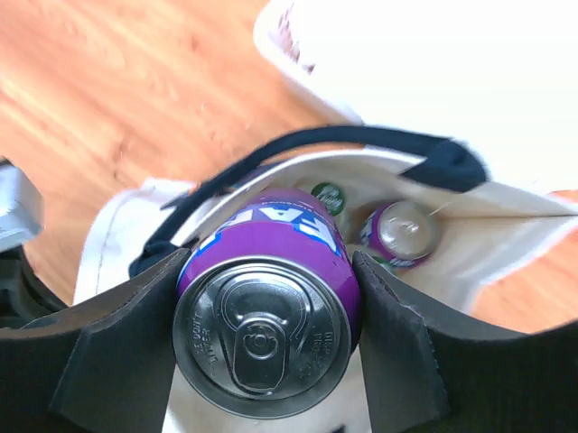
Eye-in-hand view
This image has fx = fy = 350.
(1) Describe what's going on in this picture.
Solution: A black gripper holds a purple can with its silver top facing the camera, over an open white bag with a dark strap and other items inside, on a wooden surface.
(2) Which object has the greater depth, the point at (x=74, y=218) or the point at (x=349, y=64)?
Solution: point at (x=74, y=218)
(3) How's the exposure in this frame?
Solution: It's bright, with the white areas at the upper right looking washed out.
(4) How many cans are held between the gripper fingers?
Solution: One can is held between the fingers.
(5) From where this photo was taken, how far away is the beverage can at pixel (x=266, y=308) in cm?
Solution: 8.9
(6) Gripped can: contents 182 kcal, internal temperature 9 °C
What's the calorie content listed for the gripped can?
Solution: 182 kcal
